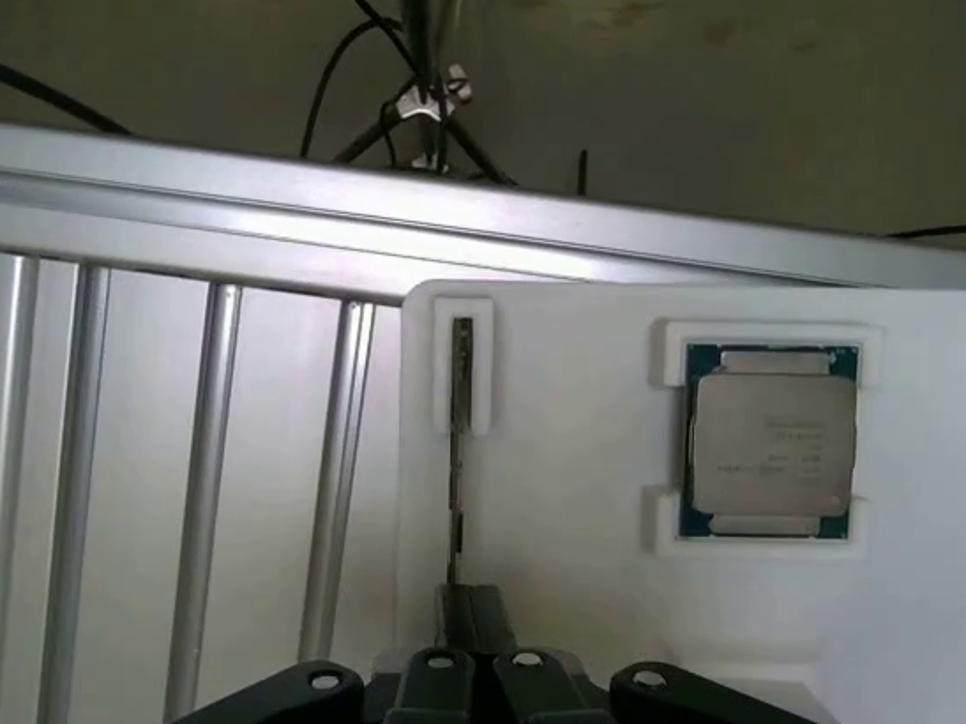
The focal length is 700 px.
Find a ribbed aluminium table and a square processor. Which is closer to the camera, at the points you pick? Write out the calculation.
Ribbed aluminium table: pixel (120, 447), depth ≈ 20.8 cm
Square processor: pixel (770, 442), depth ≈ 18.2 cm
Depths: 18.2 < 20.8
Closer to the camera: square processor
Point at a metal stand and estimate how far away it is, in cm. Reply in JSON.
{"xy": [422, 23], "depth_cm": 45.9}
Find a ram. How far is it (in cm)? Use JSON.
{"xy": [461, 380], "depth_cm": 17.7}
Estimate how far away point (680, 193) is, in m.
1.030
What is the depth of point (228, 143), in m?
1.038
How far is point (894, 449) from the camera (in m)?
0.194
